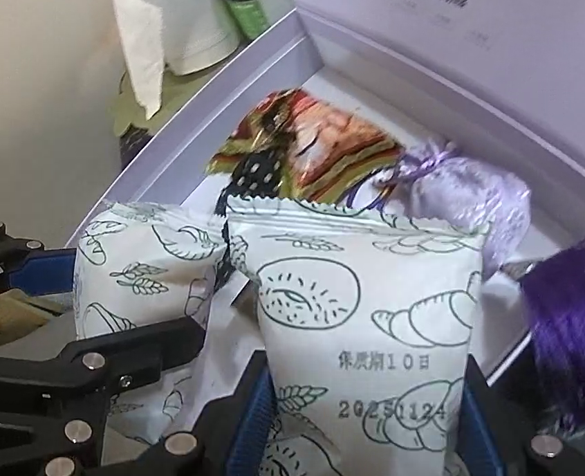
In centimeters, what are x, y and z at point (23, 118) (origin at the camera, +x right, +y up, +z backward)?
(-33.0, 14.1, -42.5)

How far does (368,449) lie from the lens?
90 mm

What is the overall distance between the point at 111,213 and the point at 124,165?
23.2cm

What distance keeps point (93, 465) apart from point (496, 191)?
174 millimetres

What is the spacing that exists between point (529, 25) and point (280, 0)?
179 mm

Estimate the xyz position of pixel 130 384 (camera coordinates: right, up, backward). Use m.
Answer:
(-0.048, -0.041, -0.111)

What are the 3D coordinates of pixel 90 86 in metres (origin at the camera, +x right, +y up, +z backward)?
(-0.242, 0.173, -0.436)

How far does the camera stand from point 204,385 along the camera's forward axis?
23.1 cm

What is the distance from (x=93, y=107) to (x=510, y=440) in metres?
0.522

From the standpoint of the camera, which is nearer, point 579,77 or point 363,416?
point 363,416

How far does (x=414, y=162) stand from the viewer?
20.3 centimetres

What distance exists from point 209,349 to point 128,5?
0.239 meters

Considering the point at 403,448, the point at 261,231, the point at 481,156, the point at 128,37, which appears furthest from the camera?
the point at 128,37

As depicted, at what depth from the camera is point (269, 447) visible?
0.099 m

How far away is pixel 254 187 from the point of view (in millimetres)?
213

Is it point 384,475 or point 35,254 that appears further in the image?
point 35,254

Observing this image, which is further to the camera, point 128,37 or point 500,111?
point 128,37

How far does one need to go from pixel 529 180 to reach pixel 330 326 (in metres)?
0.139

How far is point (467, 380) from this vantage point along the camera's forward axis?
0.092 meters

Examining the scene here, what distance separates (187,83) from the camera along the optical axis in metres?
0.349

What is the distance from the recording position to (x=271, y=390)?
10.1cm

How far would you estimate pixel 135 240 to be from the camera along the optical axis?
0.128 metres

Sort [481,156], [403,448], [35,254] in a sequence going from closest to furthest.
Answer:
[403,448], [35,254], [481,156]
